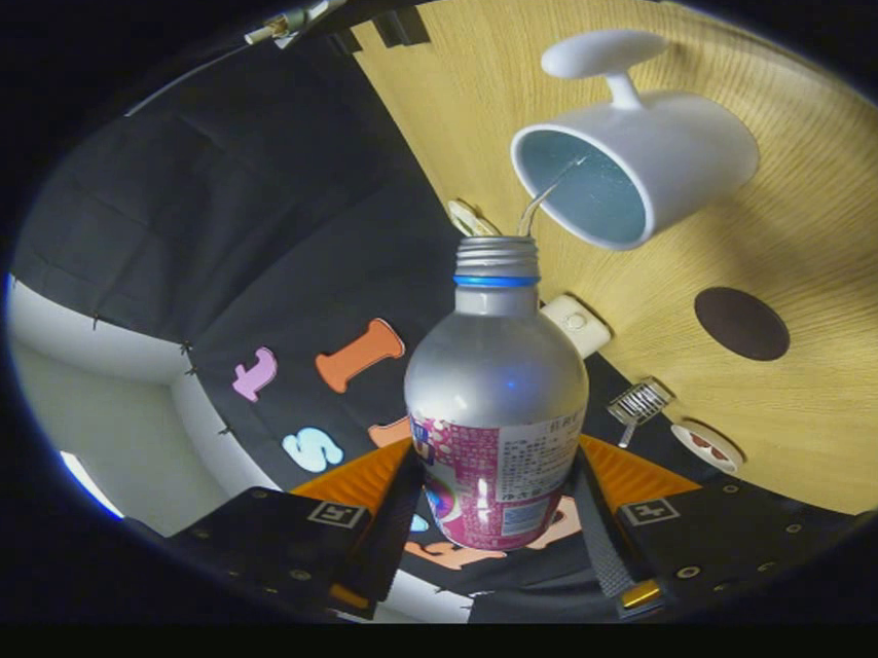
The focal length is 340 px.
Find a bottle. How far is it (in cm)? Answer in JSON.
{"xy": [497, 388], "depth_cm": 9.7}
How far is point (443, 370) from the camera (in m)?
0.102
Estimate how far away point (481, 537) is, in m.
0.114
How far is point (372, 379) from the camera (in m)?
0.722
